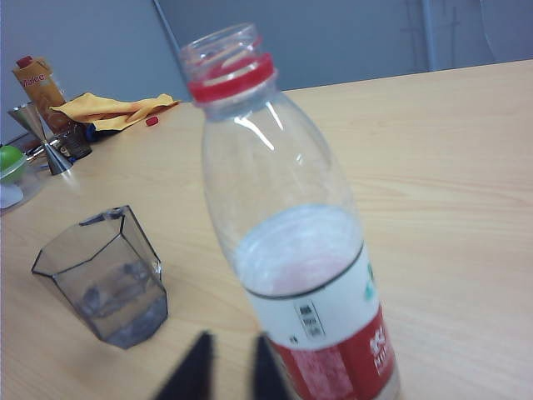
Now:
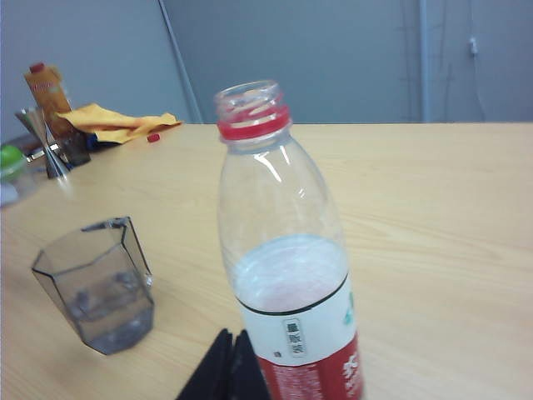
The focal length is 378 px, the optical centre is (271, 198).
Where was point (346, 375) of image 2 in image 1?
[373, 353]
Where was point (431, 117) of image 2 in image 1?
[438, 66]
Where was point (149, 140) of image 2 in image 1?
[148, 124]
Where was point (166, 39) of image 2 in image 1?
[155, 17]
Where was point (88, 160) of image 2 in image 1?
[89, 151]
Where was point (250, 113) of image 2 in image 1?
[223, 65]
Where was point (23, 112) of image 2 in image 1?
[16, 109]
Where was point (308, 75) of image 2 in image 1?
[305, 36]
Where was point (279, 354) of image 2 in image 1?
[295, 340]
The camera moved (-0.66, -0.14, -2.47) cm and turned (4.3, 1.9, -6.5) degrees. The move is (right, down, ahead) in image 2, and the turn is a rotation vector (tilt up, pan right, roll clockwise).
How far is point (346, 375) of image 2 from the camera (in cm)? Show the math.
Match in image 1: (373, 353)
Lens distortion: small
With the camera's turn undone = (373, 353) rotated by (-4.3, -1.9, 6.5) degrees = (343, 396)
Parallax in y = 396 − 375 = 21 px
Pixels from centre = 396 − 198 = 198 px
Depth = (focal length × move down − pixels from centre × move ahead) / parallax = (378 × (-0.14) − 198 × (-2.47)) / 21 = (-52.92 − (-489.06)) / 21 = 436.14 / 21 = 20.8 cm
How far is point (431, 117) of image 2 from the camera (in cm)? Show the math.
Match in image 1: (438, 66)
Lens distortion: small
With the camera's turn undone = (438, 66) rotated by (-4.3, -1.9, 6.5) degrees = (432, 117)
Parallax in x = 432 − 431 = 1 px, too small to triangulate
Depth by eye ≈ 187.9 cm
